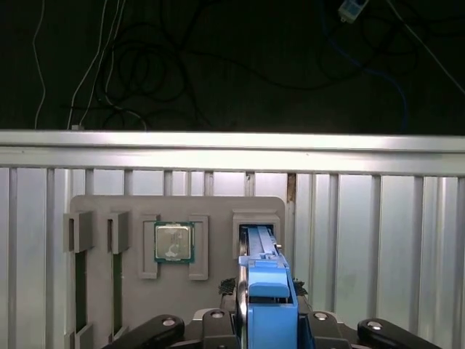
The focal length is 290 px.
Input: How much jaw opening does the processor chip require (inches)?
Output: 1.4 inches
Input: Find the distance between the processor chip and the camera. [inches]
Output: 10.2 inches
